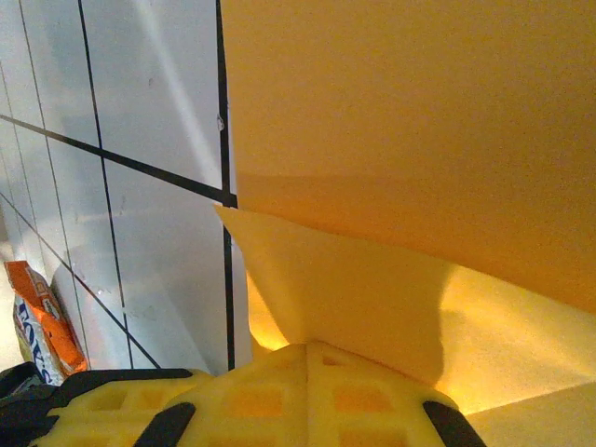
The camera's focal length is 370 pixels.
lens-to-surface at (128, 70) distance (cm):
13
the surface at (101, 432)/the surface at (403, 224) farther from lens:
surface at (101, 432)
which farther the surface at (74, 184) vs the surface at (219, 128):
surface at (74, 184)
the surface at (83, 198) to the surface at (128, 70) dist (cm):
10
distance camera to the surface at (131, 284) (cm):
18
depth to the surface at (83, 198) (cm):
21
